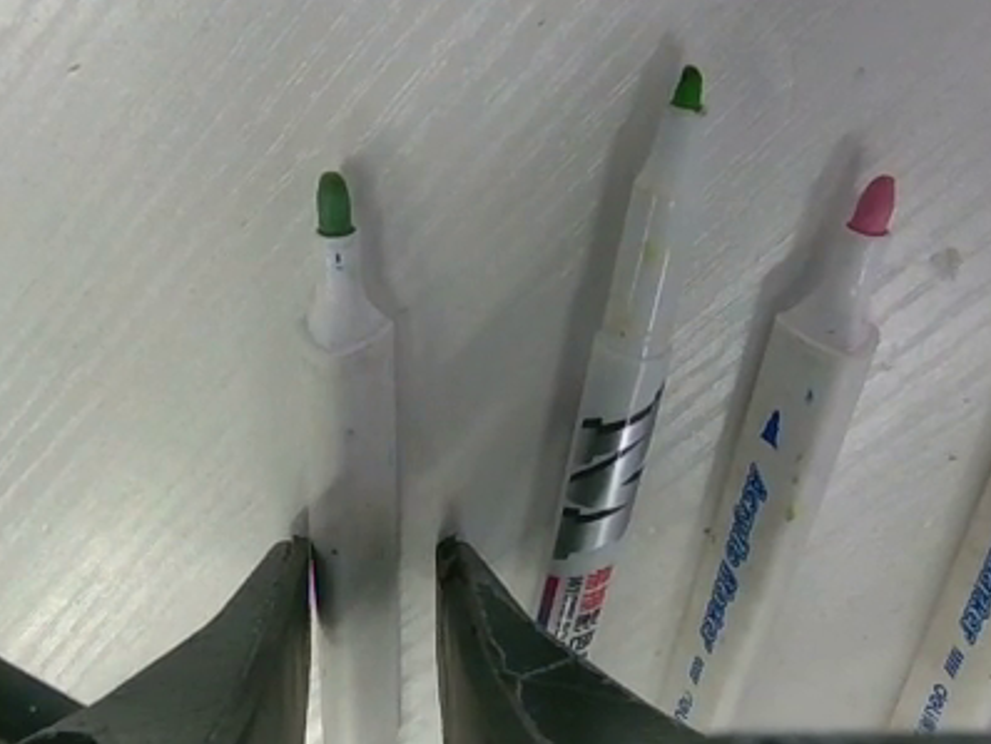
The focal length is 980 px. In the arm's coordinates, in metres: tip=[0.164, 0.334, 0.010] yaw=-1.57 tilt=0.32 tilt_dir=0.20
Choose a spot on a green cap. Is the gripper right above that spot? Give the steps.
Green cap: pixel (332, 202)
Where the gripper would land: (373, 553)
Gap right in the picture: about -0.004 m
Gap up in the picture: about 0.057 m
Picture right, in the arm's axes = (cos(yaw), sin(yaw)) = (cos(-1.57), sin(-1.57)) = (0.001, -1.000)
Picture up, in the arm's axes = (-sin(yaw), cos(yaw)) = (1.000, 0.001)
Move = gap right * picture right + gap up * picture up = -0.004 * (0.001, -1.000) + 0.057 * (1.000, 0.001) = (0.057, 0.004) m
Target = tip + move = (0.164, 0.334) + (0.057, 0.004) = (0.221, 0.338) m
Length of the move = sqrt(0.057^2 + 0.004^2) = 0.057 m
Lined up (within 0.02 m)? 0.057 >= 0.02, so no
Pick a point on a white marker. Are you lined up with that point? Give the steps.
White marker: pixel (631, 352)
Where the gripper would land: (373, 553)
Gap right in the picture: about 0.033 m
Gap up in the picture: about 0.040 m
Picture right, in the arm's axes = (cos(yaw), sin(yaw)) = (cos(-1.57), sin(-1.57)) = (0.001, -1.000)
Picture up, in the arm's axes = (-sin(yaw), cos(yaw)) = (1.000, 0.001)
Move = gap right * picture right + gap up * picture up = 0.033 * (0.001, -1.000) + 0.040 * (1.000, 0.001) = (0.040, -0.033) m
Target = tip + move = (0.164, 0.334) + (0.040, -0.033) = (0.204, 0.301) m
Length of the move = sqrt(0.040^2 + (-0.033)^2) = 0.052 m
Lined up (within 0.02 m)? 0.052 >= 0.02, so no
